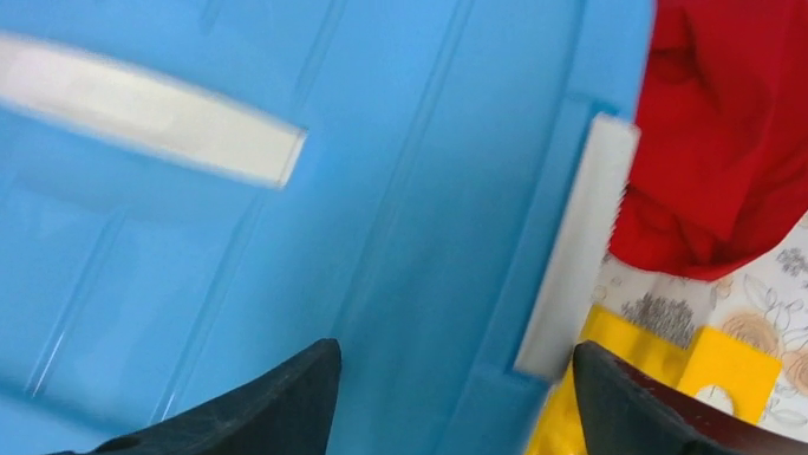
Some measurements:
Would a gripper entering from the left border of the photo reach the red cloth at x=754, y=59 sooner than one entering from the right border? -> no
To centre the blue lid at x=152, y=274 by extending the frame, which side should I extend, left or right? -> left
